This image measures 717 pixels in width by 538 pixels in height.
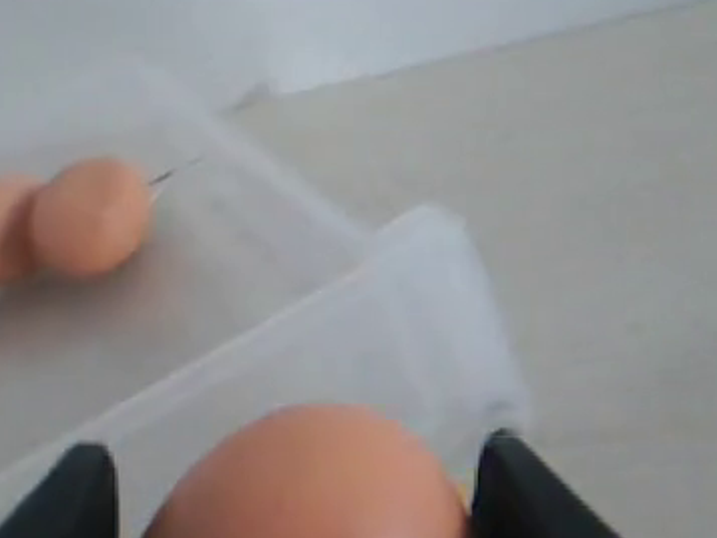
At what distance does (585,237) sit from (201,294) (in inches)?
5.62

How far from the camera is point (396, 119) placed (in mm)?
441

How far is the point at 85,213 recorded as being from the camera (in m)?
0.360

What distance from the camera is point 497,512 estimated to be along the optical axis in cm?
11.0

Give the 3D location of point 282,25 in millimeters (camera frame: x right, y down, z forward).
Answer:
(-36, -115, 464)

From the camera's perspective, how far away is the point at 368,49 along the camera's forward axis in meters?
0.469

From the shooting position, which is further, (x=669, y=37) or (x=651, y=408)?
(x=669, y=37)

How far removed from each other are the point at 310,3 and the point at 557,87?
121 mm

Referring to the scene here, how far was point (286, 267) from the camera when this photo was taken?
37.2cm

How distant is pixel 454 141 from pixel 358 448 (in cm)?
31.8

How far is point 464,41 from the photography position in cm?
46.3

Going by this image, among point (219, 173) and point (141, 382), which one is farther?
point (219, 173)

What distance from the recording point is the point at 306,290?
1.176ft

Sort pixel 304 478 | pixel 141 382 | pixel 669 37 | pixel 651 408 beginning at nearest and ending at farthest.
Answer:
1. pixel 304 478
2. pixel 651 408
3. pixel 141 382
4. pixel 669 37

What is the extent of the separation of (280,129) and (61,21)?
12.1 cm

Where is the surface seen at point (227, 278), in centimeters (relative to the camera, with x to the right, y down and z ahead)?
(-5.0, 0.3, 37.9)

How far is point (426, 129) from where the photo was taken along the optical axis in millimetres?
425

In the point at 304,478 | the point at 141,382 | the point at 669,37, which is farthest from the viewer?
the point at 669,37

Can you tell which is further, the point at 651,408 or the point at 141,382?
the point at 141,382

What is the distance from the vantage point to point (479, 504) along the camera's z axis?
0.117 meters

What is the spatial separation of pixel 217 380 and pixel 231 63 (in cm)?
27.8

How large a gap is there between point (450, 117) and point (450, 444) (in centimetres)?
18.6

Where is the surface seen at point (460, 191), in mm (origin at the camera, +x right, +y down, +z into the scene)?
(39, -30, 380)
